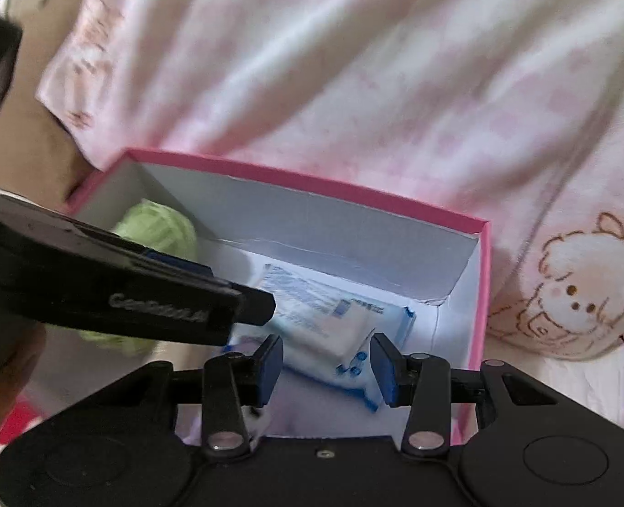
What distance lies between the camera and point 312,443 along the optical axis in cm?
5.6

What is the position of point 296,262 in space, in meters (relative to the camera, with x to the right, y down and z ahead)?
(-0.013, 0.008, 0.284)

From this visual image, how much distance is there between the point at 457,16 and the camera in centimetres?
14.7

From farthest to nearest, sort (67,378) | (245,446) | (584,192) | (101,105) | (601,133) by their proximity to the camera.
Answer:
(101,105) → (67,378) → (584,192) → (601,133) → (245,446)

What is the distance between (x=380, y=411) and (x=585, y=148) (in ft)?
0.725

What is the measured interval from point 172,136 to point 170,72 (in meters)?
0.057

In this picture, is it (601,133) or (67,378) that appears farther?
(67,378)

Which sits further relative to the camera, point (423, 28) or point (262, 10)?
point (262, 10)

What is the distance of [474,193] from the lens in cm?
19.1

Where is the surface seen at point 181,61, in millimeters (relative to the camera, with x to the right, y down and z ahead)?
(-103, -151, 222)

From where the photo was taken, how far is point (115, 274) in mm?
71

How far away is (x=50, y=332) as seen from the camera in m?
0.205

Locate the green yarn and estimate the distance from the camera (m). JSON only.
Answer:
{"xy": [155, 227], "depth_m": 0.239}

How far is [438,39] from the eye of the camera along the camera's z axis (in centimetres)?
16.0

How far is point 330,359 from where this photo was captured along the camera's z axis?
0.704ft

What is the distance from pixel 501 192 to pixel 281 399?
0.201m

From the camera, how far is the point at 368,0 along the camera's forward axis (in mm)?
160

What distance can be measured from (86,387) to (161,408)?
0.238 metres
